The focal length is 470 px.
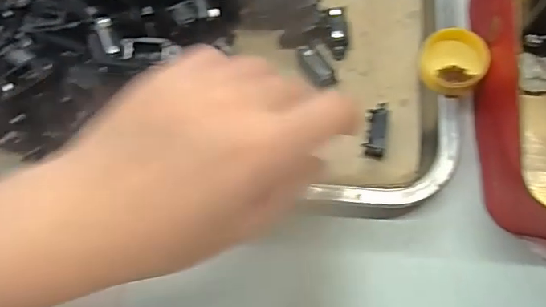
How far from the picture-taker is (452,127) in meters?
0.28

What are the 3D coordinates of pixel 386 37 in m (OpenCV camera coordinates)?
(0.079, -0.081, 0.320)

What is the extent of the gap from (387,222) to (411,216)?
16mm

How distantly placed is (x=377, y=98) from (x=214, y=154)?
16.4cm

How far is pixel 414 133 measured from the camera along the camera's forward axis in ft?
0.97

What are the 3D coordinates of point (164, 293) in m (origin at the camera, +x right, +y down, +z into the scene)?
(-0.066, 0.086, 0.299)

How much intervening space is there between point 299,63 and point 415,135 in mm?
91

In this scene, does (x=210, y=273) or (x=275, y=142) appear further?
(x=210, y=273)

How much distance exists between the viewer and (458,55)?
0.28 meters

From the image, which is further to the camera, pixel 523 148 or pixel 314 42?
pixel 314 42

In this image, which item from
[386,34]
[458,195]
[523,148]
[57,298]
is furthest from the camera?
[386,34]

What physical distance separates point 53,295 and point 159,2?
0.19 m

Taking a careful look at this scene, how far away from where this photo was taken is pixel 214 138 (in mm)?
174

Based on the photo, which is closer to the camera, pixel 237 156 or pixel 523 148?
pixel 237 156

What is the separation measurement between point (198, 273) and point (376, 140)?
14.0 cm

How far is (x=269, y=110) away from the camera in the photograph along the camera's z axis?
0.18 meters

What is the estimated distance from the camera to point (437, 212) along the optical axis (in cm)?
29.6

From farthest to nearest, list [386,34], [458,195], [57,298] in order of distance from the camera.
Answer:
[386,34]
[458,195]
[57,298]

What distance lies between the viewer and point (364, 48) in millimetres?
319

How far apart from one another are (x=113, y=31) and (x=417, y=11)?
0.669 feet

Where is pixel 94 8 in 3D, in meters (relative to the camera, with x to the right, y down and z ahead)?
(-0.114, -0.094, 0.312)

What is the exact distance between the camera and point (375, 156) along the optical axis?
29.7 cm

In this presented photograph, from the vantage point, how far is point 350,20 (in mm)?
326
